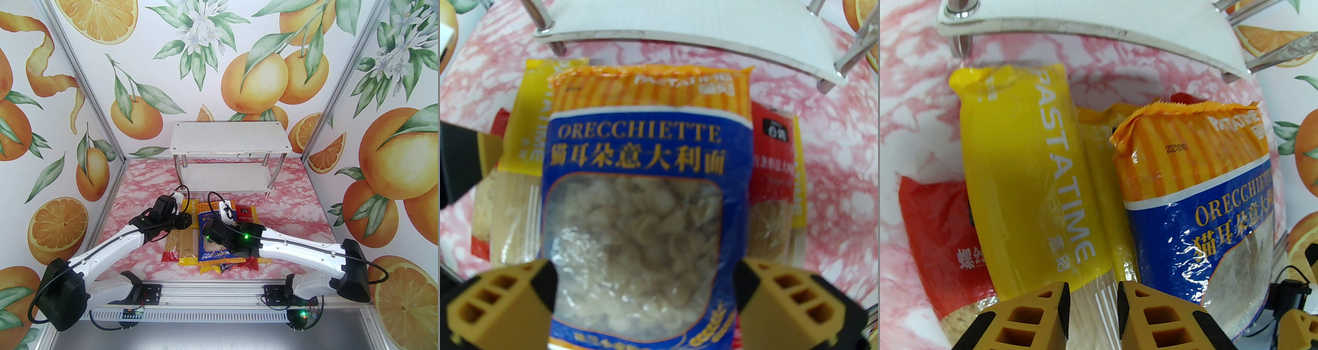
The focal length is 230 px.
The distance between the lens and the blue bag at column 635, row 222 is 140 mm.
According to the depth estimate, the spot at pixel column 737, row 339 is 165 mm from the camera.
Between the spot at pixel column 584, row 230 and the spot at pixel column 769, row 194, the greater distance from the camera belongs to the spot at pixel column 769, row 194.
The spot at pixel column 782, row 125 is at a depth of 215 mm.
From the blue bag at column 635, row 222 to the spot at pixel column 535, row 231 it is 124 mm.
